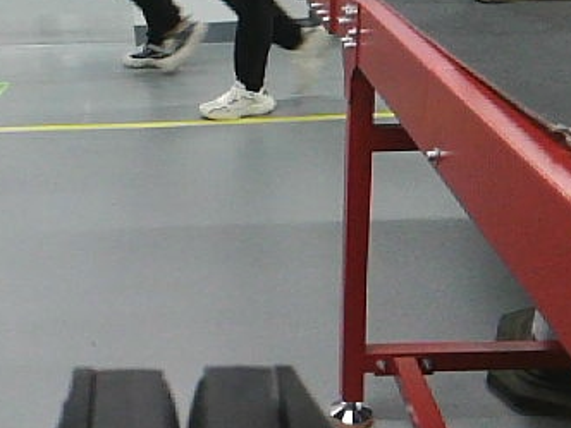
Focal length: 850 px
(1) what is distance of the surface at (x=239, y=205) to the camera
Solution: 2.51 m
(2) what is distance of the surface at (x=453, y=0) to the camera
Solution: 1.34 m
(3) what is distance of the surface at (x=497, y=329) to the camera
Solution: 1.87 m
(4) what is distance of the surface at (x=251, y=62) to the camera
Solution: 3.24 m
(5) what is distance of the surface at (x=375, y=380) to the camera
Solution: 1.74 m
